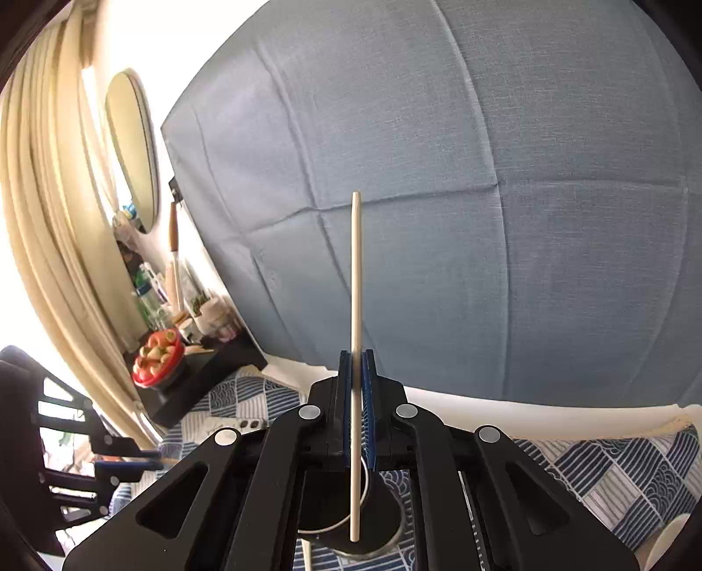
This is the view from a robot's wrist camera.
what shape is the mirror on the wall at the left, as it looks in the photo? oval
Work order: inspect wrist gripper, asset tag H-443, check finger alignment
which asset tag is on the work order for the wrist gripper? H-443
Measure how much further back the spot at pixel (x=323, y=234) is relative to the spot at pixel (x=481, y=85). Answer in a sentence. It's 182mm farther away.
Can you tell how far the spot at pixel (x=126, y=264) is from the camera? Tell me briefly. 865mm from the camera.
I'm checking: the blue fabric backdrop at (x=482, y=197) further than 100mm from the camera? yes
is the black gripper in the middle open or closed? closed or nearly closed
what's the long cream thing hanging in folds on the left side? a curtain
